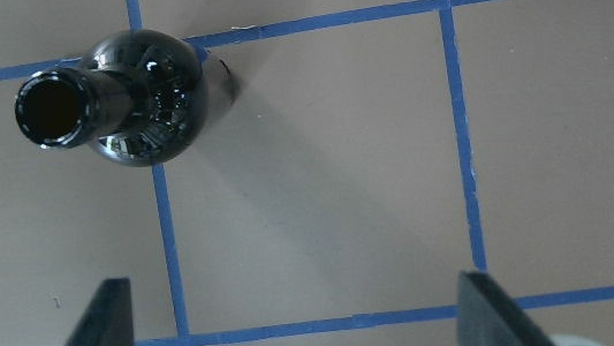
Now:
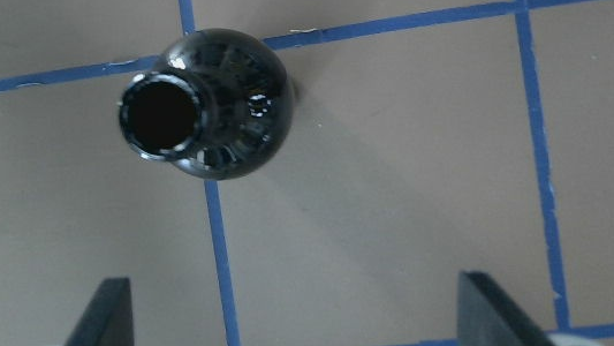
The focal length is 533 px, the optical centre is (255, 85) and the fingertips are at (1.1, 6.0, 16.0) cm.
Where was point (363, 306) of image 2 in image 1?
[301, 283]
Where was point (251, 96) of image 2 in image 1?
[163, 91]
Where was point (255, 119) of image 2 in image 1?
[170, 110]
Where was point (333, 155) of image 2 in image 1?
[272, 143]
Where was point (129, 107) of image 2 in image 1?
[24, 103]
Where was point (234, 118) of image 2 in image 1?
[147, 110]
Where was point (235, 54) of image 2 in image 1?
[154, 54]
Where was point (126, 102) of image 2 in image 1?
[21, 97]
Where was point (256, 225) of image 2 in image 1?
[201, 209]
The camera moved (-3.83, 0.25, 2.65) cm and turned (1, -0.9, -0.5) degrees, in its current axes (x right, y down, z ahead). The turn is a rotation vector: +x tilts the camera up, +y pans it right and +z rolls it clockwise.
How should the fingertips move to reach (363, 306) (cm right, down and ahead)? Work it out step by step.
In image 1: (301, 283)
Lens distortion: small
Corrected for the turn = (301, 283) rotated by (-1, 0.9, 0.5) degrees = (308, 294)
Parallax in x = 308 − 363 = -55 px
Pixels from centre = 308 − 255 = 53 px
Depth = (focal length × move right − pixels from centre × move ahead) / parallax = (533 × (-3.83) − 53 × 2.65) / (-55) = (-2041.39 − 140.45) / (-55) = -2181.84 / (-55) = 39.7 cm
Right of the camera = (x − centre x) × depth / focal length = (363 − 255) × 39.7 / 533 = 8.0 cm
Down from the camera = (y − centre y) × depth / focal length = (306 − 85) × 39.7 / 533 = 16.5 cm
From the fingertips = (right, down, depth) − fingertips = (8.0, 16.5, 39.7) − (1.1, 6.0, 16.0) = (6.9, 10.5, 23.7) cm
Between the fingers? no
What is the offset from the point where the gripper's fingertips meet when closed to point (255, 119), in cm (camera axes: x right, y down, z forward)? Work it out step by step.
In image 1: (170, 110)
Lens distortion: small
Corrected for the turn = (170, 110) rotated by (-1, 0.9, 0.5) degrees = (178, 119)
Parallax in x = 178 − 255 = -77 px
Pixels from centre = 178 − 255 = -77 px
Depth = (focal length × move right − pixels from centre × move ahead) / parallax = (533 × (-3.83) − (-77) × 2.65) / (-77) = (-2041.39 − (-204.05)) / (-77) = -1837.34 / (-77) = 23.9 cm
Right of the camera = (x − centre x) × depth / focal length = (255 − 255) × 23.9 / 533 = 0.0 cm
Down from the camera = (y − centre y) × depth / focal length = (119 − 85) × 23.9 / 533 = 1.5 cm
From the fingertips = (right, down, depth) − fingertips = (0.0, 1.5, 23.9) − (1.1, 6.0, 16.0) = (-1.1, -4.5, 7.9) cm
Between the fingers? no
